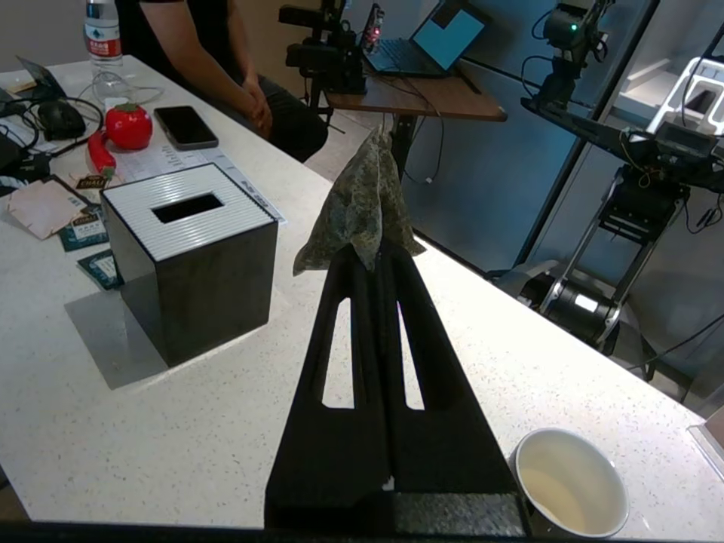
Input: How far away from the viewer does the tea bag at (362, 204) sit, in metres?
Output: Close to 0.12 m.
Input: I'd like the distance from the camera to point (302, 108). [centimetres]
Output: The depth is 147 cm.
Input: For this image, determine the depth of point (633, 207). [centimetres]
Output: Roughly 118 cm.
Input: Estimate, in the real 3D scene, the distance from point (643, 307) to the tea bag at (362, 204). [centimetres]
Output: Estimated: 168 cm.
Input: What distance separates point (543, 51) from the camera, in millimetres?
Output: Depth: 1365 mm.
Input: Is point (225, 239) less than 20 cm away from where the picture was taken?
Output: nope
